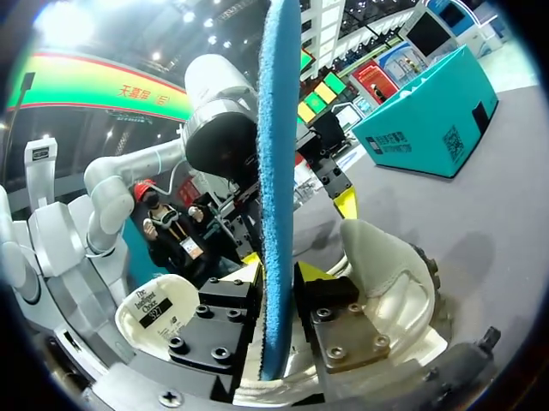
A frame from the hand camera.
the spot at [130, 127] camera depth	3.87 metres
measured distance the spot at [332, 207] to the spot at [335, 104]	7.51 metres
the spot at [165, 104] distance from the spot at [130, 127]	1.45 metres
